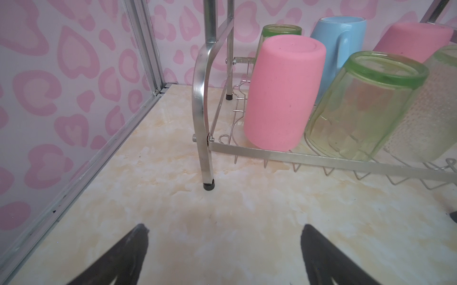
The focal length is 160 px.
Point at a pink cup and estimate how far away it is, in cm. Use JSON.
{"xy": [291, 59], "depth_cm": 13.7}
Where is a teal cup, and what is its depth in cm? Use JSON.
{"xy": [338, 31], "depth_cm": 21.1}
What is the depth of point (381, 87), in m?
0.138
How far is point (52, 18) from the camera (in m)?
0.232
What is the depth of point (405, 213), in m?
0.199
